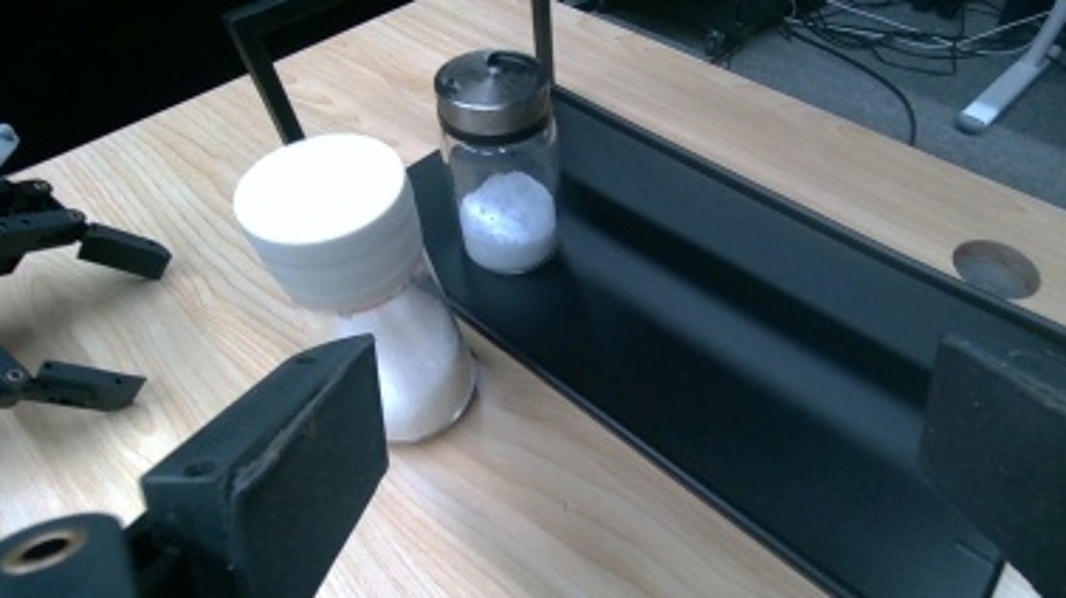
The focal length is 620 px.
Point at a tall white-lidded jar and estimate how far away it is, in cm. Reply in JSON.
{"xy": [325, 196], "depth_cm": 20.1}
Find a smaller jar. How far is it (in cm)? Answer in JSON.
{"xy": [489, 83], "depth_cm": 28.0}
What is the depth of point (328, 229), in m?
0.191
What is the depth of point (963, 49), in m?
1.896
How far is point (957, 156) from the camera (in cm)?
156.6
